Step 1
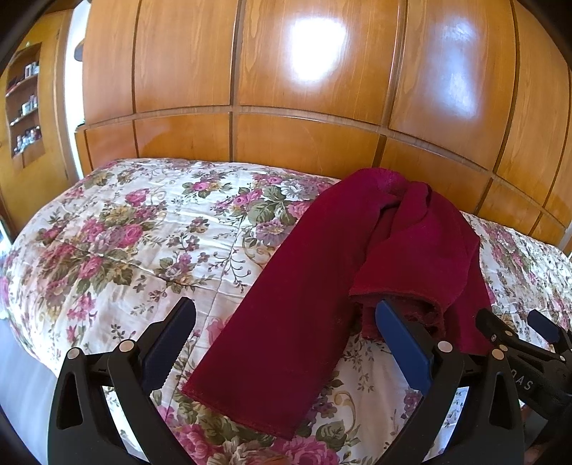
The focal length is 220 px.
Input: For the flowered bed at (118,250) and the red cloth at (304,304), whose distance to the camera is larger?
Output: the flowered bed
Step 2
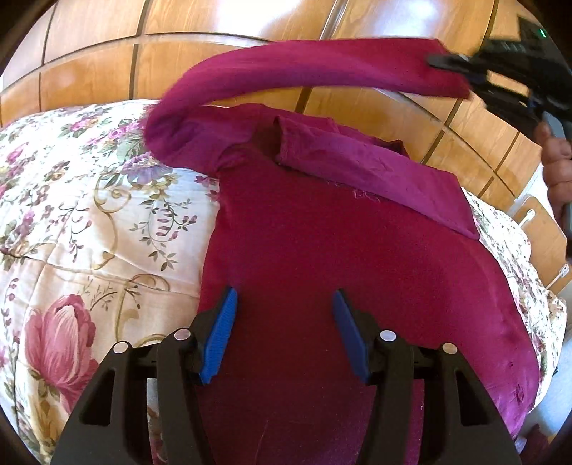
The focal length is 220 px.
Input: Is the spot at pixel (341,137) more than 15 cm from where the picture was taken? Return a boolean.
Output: true
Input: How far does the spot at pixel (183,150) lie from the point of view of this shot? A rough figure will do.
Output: 17 cm
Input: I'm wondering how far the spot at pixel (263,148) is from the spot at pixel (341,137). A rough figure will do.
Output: 9 cm
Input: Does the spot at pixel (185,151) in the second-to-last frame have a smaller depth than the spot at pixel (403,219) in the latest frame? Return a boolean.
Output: false
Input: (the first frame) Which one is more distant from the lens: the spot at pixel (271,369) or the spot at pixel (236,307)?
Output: the spot at pixel (236,307)
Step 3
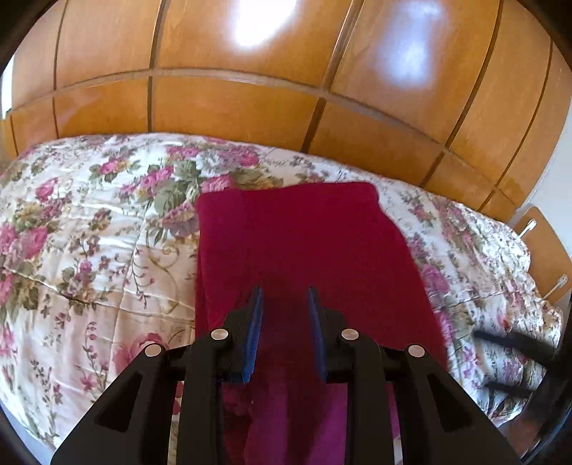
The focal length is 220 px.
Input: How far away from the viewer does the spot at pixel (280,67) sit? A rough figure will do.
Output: 35 cm
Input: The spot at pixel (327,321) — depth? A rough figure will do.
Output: 9 cm
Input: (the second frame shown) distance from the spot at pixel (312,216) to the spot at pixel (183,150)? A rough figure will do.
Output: 13 cm
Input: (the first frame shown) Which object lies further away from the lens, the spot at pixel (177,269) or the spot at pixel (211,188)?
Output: the spot at pixel (211,188)
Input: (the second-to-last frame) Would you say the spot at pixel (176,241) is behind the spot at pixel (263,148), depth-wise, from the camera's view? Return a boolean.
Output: false
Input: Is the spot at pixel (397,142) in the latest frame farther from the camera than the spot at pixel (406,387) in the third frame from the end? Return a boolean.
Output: true
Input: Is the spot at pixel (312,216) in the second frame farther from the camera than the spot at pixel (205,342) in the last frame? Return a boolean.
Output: true
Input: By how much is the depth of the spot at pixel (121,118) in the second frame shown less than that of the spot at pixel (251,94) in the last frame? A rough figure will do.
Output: 18 cm
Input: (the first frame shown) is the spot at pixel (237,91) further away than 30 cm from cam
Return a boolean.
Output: true
